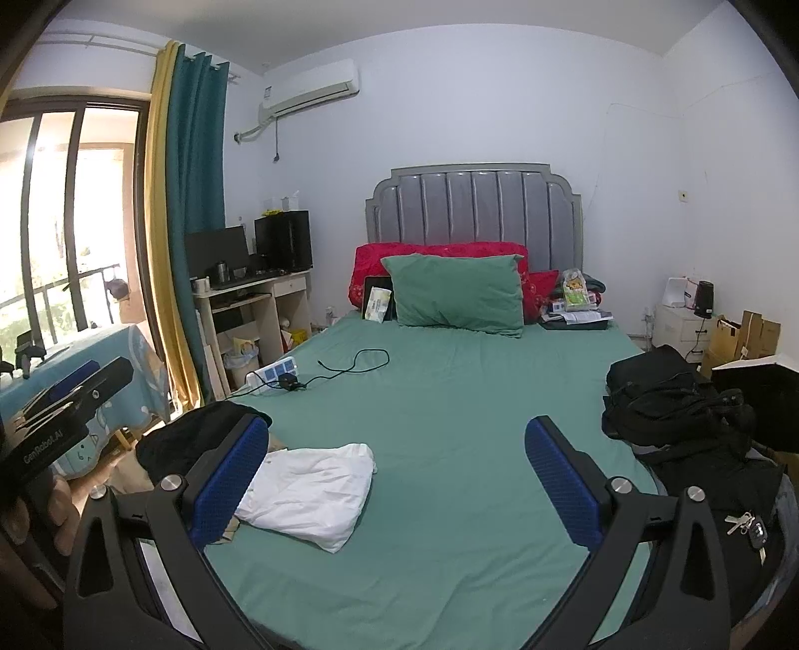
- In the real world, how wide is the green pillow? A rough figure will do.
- 13 in.
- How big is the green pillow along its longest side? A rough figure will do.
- 24 in.
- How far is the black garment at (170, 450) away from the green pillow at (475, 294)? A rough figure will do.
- 50 in.
